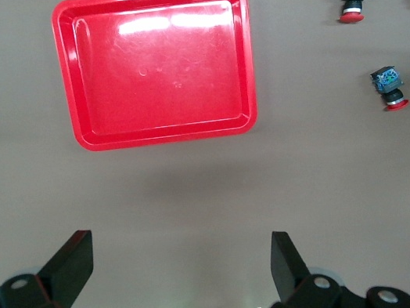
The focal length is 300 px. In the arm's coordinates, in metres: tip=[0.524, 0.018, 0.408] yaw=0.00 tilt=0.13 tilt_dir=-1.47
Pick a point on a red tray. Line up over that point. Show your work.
Red tray: pixel (157, 65)
Spot straight below the gripper: (193, 108)
Error right in the image ≈ -0.063 m
Error up in the image ≈ 0.080 m
Image right, in the arm's axes = (cos(yaw), sin(yaw)) = (cos(0.00), sin(0.00)) = (1.000, 0.000)
Image up, in the arm's axes = (-sin(yaw), cos(yaw)) = (0.000, 1.000)
Move = error right × image right + error up × image up = -0.063 × (1.000, 0.000) + 0.080 × (0.000, 1.000) = (-0.063, 0.080) m
Target = tip + move = (0.524, 0.018) + (-0.063, 0.080) = (0.461, 0.098) m
Distance to move = √((-0.063)² + 0.080²) = 0.102 m
Already lined up (within 0.02 m)? 0.102 ≥ 0.02, so no
